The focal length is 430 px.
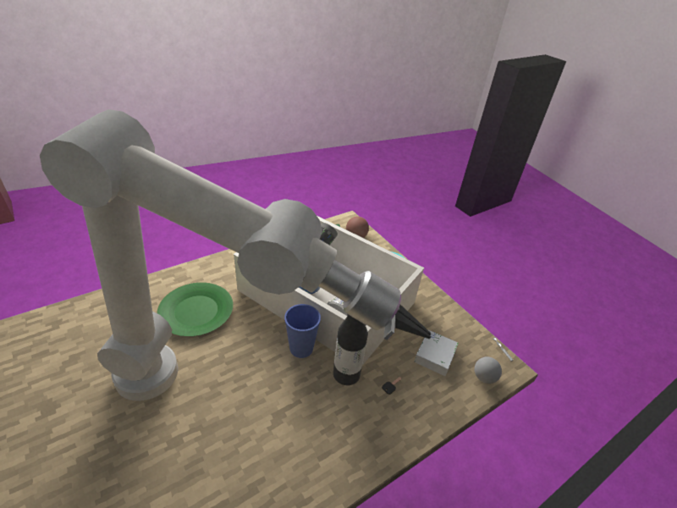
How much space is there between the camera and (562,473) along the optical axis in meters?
1.720

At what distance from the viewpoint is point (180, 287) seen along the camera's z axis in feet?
3.519

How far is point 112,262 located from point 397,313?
1.408 feet

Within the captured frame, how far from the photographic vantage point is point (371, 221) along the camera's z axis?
2.977 metres

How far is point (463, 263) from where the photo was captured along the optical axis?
8.852 ft

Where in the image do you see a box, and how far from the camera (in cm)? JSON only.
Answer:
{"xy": [436, 353], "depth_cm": 95.9}

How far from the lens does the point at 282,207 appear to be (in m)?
0.601

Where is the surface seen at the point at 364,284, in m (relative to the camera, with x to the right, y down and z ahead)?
(0.036, 0.042, 0.599)

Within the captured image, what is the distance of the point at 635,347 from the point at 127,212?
256.4 centimetres

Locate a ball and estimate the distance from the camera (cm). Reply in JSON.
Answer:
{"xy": [358, 226], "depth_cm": 125.6}

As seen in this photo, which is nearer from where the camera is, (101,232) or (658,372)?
(101,232)

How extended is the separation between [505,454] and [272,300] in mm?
1331

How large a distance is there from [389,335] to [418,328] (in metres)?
0.066

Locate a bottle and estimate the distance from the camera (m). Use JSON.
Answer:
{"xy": [349, 350], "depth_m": 0.836}

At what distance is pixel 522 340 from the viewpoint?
2.245 meters

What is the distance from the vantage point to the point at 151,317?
2.534 feet

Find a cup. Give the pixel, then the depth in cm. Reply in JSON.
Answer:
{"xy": [302, 321], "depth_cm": 96.0}

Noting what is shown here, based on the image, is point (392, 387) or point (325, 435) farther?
point (392, 387)

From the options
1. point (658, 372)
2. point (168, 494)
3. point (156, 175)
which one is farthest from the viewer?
point (658, 372)

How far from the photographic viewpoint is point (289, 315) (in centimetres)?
92.9

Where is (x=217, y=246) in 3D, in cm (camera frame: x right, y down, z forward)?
(-74.2, -4.4, 263.9)
